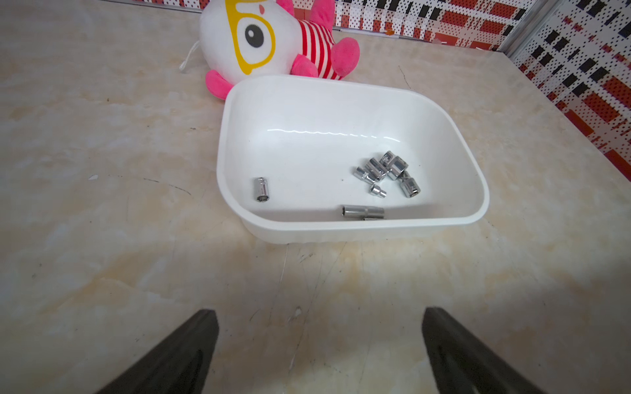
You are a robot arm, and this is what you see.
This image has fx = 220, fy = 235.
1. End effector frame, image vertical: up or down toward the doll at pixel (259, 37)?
Looks like up.
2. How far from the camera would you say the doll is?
Estimated at 0.248 meters.
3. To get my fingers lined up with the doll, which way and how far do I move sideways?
0.067 meters to the left, roughly.
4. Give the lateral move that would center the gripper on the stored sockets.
Around 0.087 meters to the right.
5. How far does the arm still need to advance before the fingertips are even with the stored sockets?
Still 0.193 meters.
